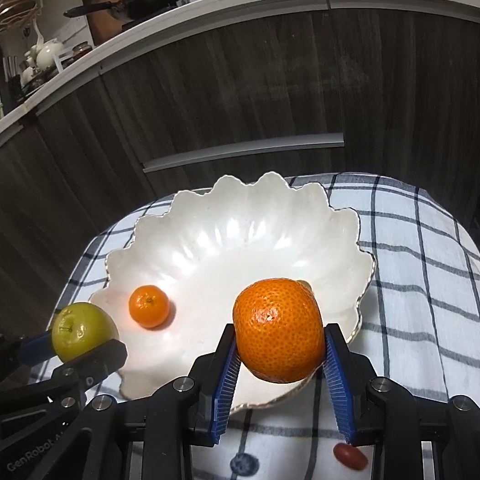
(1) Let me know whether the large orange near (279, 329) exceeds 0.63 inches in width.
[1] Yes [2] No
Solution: [1] Yes
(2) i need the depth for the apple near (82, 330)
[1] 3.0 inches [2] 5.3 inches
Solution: [2] 5.3 inches
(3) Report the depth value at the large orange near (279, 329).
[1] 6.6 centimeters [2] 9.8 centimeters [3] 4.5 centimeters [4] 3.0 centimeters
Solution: [2] 9.8 centimeters
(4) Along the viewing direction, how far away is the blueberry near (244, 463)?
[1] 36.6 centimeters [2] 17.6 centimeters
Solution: [2] 17.6 centimeters
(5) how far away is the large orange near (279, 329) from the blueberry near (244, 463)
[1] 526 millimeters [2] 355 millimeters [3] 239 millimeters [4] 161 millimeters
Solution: [4] 161 millimeters
